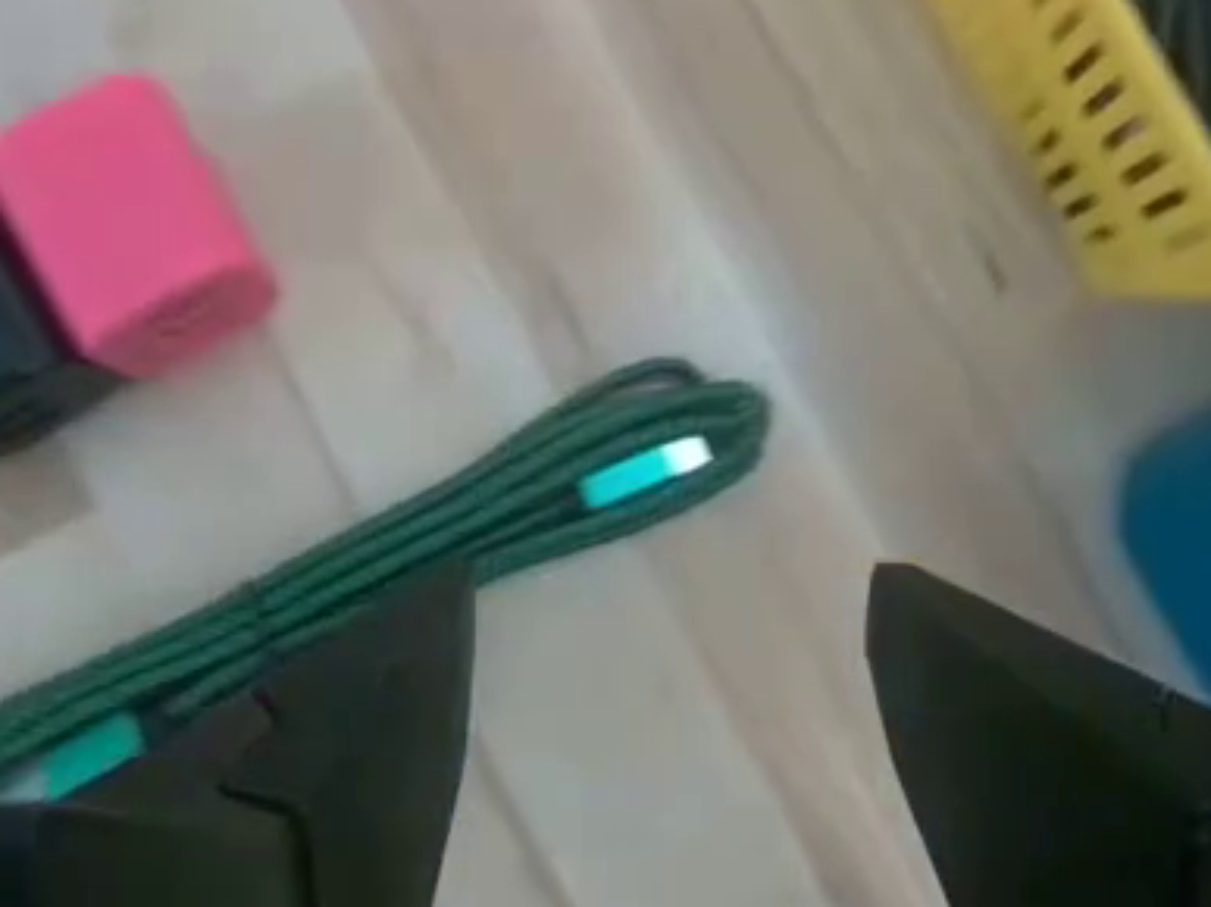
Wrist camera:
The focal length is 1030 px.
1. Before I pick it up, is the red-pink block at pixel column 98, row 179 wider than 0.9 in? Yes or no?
yes
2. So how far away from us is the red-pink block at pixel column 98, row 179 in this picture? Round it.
17 cm
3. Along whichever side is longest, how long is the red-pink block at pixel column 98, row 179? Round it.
5 cm
